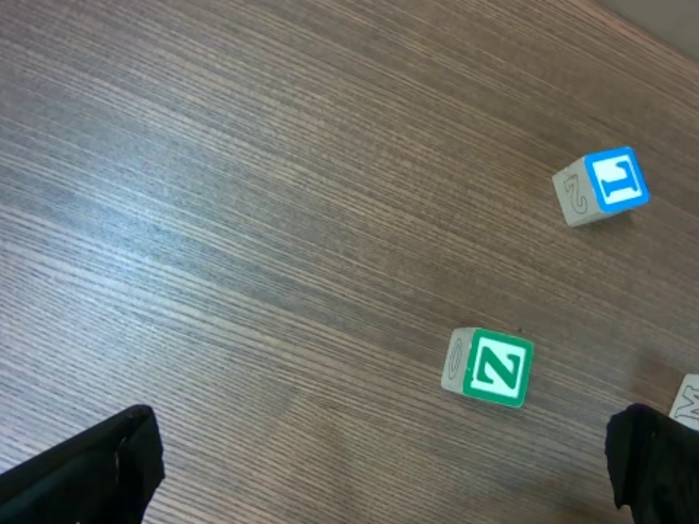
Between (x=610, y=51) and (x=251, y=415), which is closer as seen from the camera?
(x=251, y=415)

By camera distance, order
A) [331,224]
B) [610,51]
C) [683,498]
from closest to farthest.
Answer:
[683,498] < [331,224] < [610,51]

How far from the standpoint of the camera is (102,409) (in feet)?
0.707

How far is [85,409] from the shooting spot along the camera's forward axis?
0.215 m

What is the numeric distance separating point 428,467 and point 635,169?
182 mm

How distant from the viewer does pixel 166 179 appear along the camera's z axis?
0.777 feet

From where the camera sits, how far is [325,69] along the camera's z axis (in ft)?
0.841

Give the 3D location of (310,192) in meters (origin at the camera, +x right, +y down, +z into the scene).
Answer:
(-0.019, -0.035, 0.243)

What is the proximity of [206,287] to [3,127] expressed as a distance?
0.393 feet

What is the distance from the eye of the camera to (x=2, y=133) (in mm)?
234

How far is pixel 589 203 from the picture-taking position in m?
0.232

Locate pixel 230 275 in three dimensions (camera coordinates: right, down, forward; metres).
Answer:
(-0.056, 0.007, 0.231)

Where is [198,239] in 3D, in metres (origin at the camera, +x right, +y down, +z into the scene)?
(-0.071, -0.011, 0.233)

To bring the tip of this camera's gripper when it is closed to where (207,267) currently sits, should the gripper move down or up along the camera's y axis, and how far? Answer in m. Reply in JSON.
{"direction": "up", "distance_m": 0.032}

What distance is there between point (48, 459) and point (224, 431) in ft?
0.499

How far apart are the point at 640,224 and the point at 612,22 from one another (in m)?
0.132

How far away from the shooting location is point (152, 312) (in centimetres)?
22.5

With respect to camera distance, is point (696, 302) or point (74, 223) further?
point (696, 302)

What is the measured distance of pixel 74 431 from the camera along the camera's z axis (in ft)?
0.698

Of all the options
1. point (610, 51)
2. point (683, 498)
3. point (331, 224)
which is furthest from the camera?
point (610, 51)

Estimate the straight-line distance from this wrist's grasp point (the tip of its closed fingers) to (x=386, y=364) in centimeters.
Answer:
13.7

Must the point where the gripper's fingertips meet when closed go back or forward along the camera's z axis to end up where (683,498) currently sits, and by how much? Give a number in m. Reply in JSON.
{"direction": "back", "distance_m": 0.023}

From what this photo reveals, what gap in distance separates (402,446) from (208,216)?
145 mm

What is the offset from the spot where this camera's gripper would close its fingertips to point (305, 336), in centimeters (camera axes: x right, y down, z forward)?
(-2.9, 0.2, 13.5)

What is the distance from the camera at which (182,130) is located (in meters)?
0.242

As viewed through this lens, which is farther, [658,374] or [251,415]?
[658,374]

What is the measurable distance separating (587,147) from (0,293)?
30.6 centimetres
